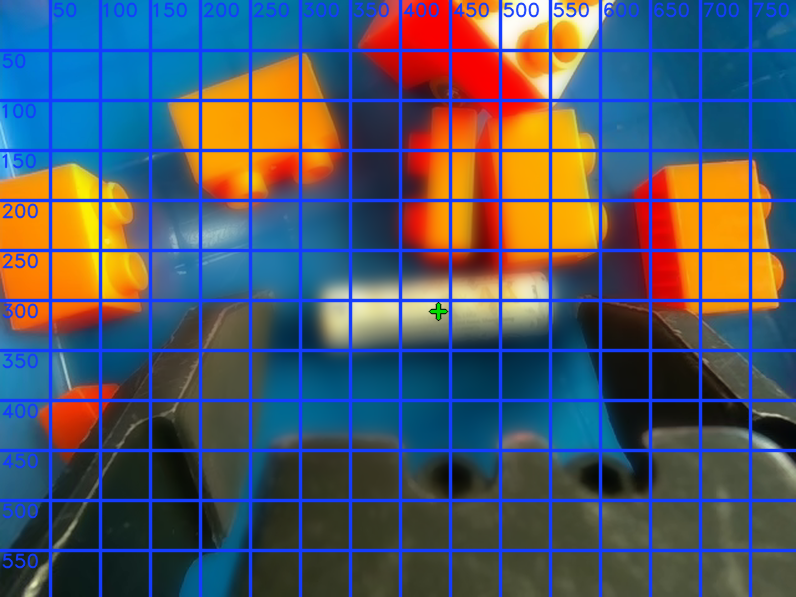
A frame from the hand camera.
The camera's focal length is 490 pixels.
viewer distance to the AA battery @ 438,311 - 4 inches
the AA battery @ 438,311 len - 2 inches
